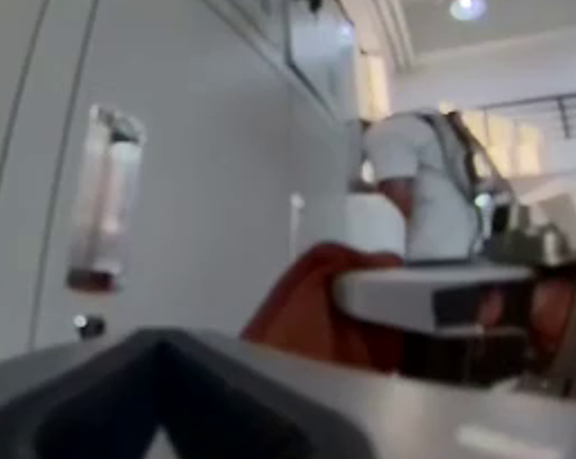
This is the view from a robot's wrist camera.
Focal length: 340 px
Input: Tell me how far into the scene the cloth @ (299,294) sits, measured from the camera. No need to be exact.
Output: approx. 20 centimetres
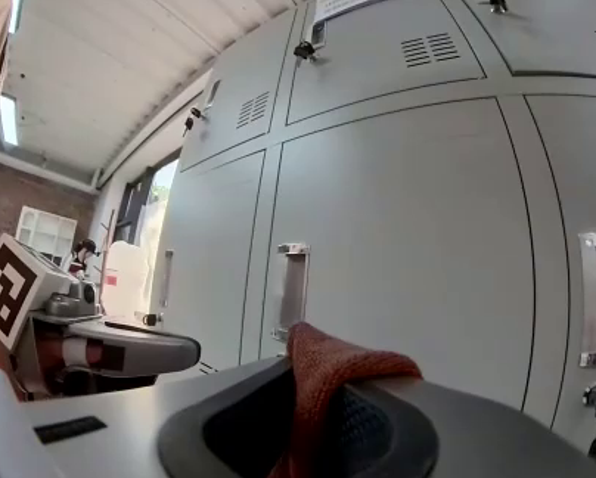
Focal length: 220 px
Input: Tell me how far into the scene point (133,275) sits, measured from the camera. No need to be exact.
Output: approx. 124 centimetres
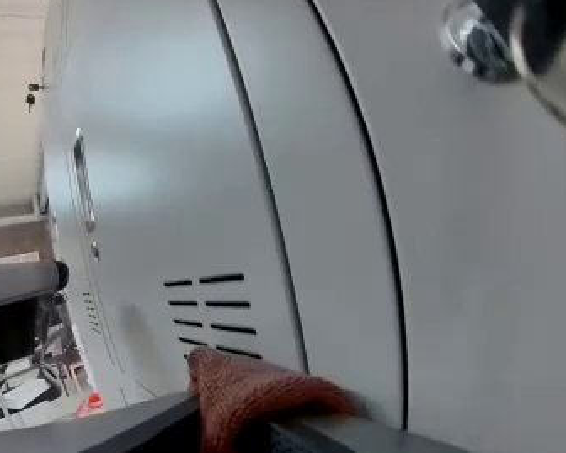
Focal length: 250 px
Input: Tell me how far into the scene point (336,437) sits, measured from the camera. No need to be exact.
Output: approx. 6 centimetres
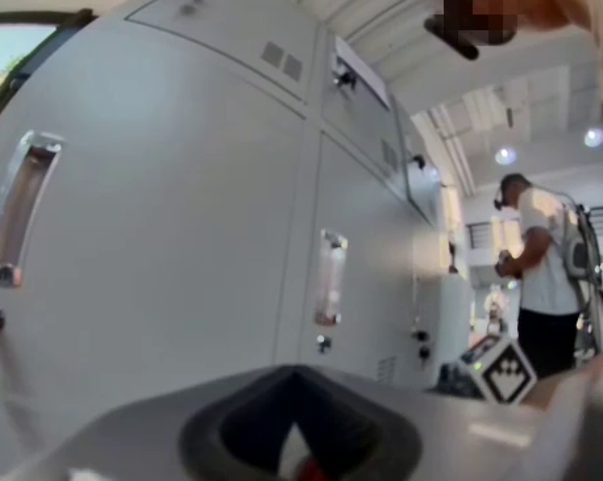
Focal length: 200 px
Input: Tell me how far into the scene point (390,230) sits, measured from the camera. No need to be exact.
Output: approx. 35 centimetres
